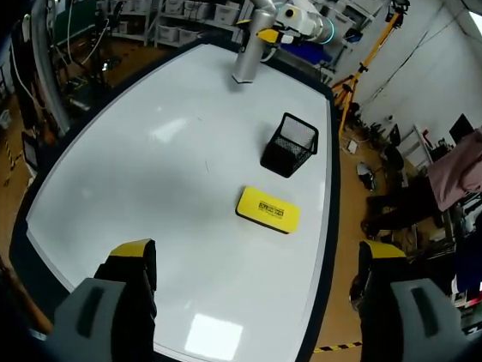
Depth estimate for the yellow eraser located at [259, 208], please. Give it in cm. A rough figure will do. 30
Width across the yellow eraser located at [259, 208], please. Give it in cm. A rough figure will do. 5
